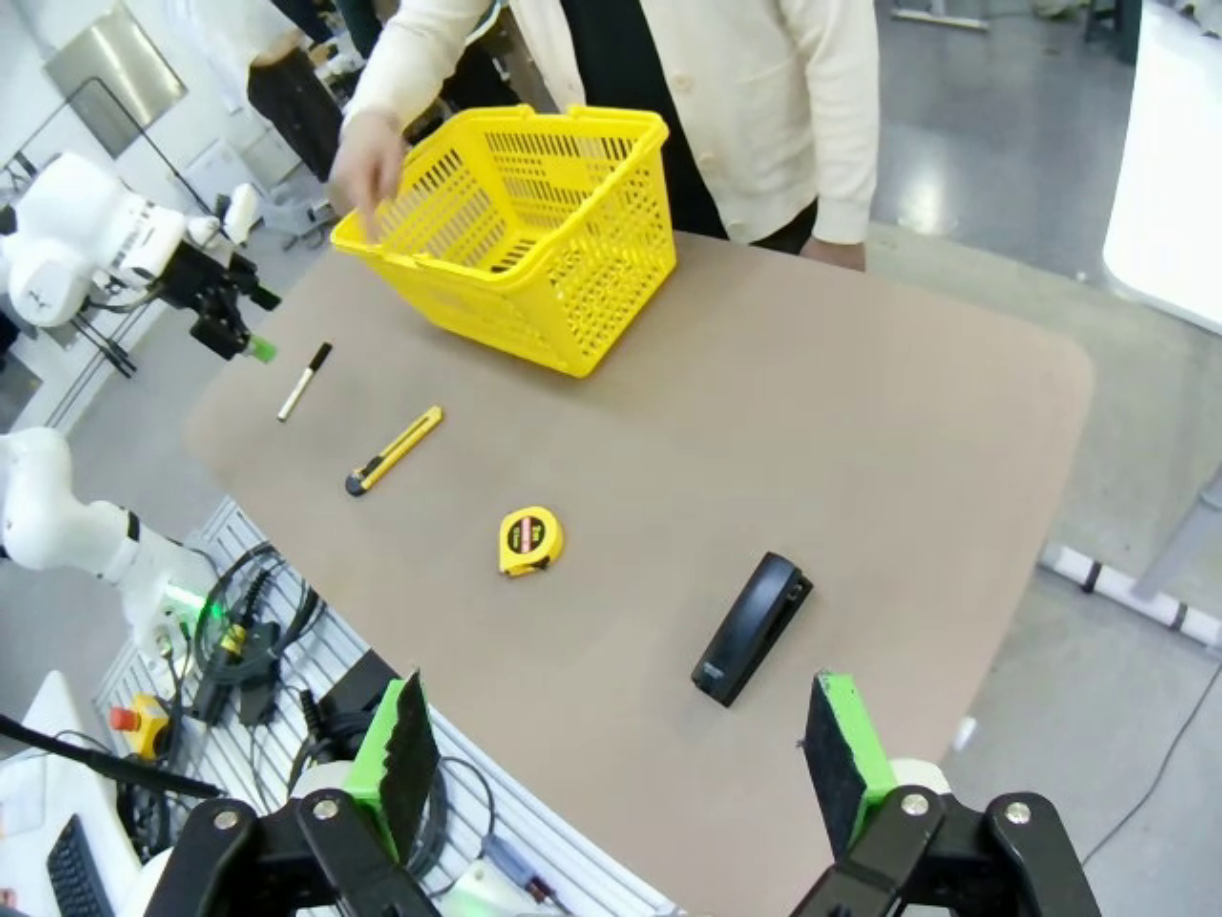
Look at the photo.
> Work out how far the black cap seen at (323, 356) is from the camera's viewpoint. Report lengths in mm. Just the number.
950
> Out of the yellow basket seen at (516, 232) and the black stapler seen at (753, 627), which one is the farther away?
yellow basket
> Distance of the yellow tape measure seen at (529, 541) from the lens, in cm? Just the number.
62.8
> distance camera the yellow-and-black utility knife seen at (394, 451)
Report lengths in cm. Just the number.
77.5
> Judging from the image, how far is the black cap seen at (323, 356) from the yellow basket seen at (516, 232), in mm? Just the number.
335
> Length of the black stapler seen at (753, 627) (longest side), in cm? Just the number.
11.4
